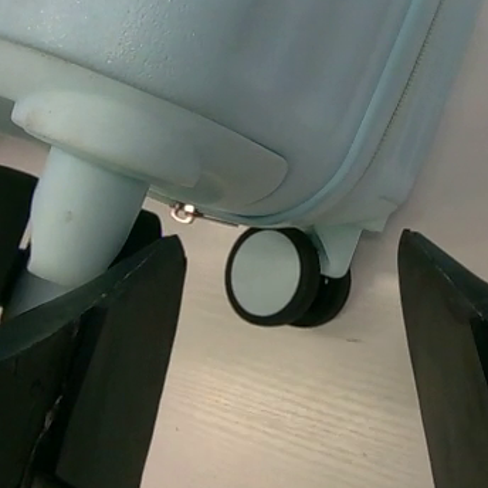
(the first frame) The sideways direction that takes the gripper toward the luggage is left.
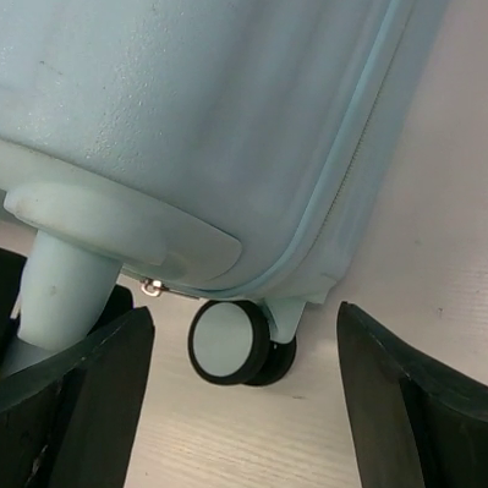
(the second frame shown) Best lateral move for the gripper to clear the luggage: right.
